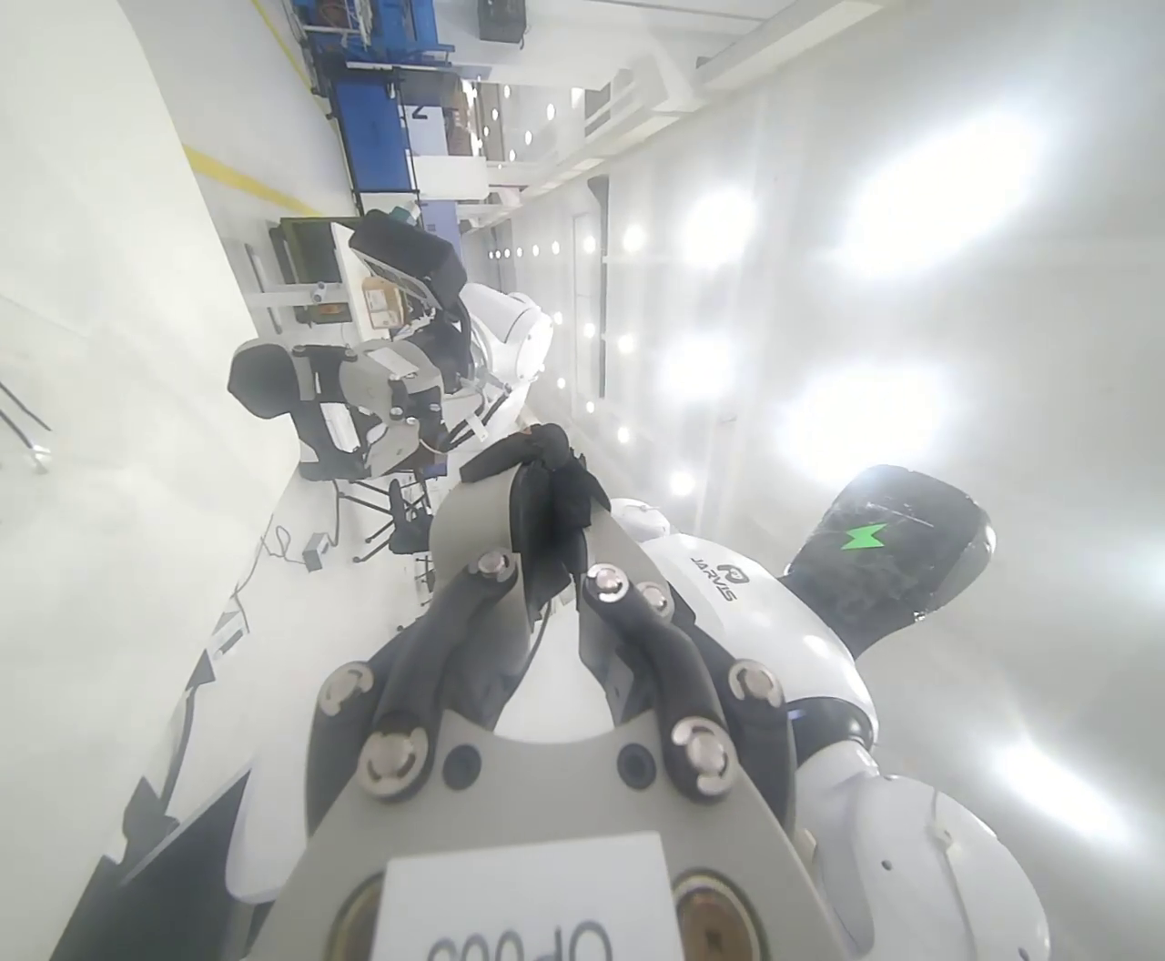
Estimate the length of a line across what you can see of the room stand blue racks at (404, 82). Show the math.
True size ~ 162.4 cm
Endpoints: (331, 108), (450, 66)
Apparent size = sqrt((450 - 331)**2 + (108 - 66)**2) = 126 px
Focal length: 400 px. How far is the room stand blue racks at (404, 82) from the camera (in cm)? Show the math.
Depth = focal length * true size / apparent size = 400 * 162.4 / 126 = 515.6 cm
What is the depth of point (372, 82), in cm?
519.9
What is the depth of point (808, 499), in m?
5.690
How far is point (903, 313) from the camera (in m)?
4.386
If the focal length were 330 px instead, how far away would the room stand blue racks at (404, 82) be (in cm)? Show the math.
Depth = focal length * true size / apparent size = 330 * 162.4 / 126 = 425.3 cm
